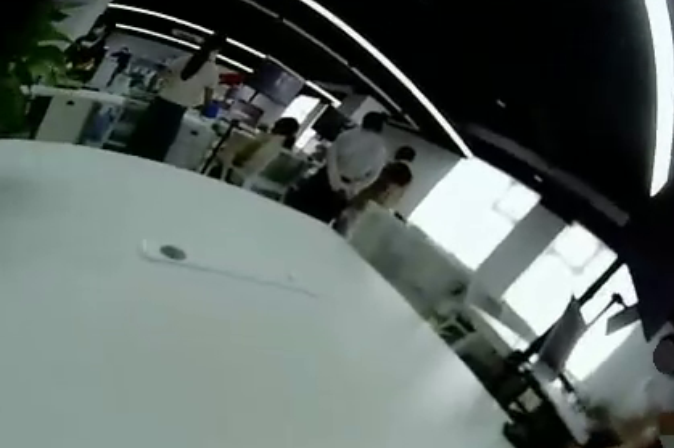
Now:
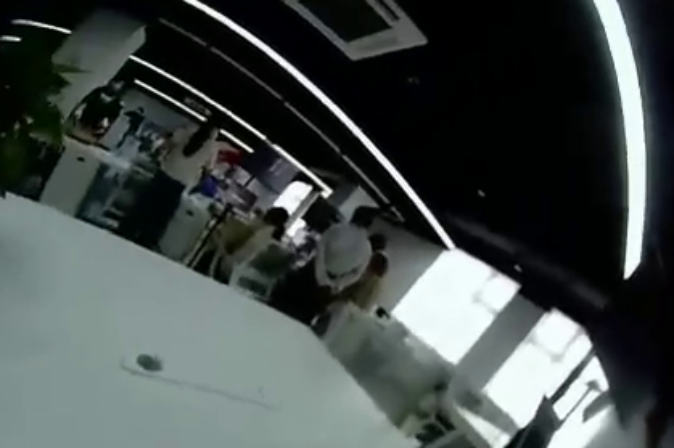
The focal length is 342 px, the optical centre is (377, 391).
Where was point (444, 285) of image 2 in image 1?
[462, 192]
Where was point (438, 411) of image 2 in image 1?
[458, 314]
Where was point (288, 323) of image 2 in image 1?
[309, 221]
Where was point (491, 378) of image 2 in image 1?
[510, 285]
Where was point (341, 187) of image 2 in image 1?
[351, 98]
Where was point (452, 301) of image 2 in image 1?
[471, 208]
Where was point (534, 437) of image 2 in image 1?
[558, 341]
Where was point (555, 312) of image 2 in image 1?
[577, 225]
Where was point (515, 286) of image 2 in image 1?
[536, 197]
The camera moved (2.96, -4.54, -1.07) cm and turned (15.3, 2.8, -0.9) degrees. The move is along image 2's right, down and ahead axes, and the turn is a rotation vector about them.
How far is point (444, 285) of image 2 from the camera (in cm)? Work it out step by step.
Match in image 1: (462, 192)
Lens distortion: too large to triangulate
Depth ≈ 475.1 cm
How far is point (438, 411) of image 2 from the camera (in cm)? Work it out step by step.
Match in image 1: (458, 314)
Lens distortion: small
Corrected for the turn = (458, 314) rotated by (-15.3, -2.8, 0.9) degrees = (439, 408)
Parallax in y = 408 - 411 = -3 px, too small to triangulate
Depth ≈ 233.0 cm
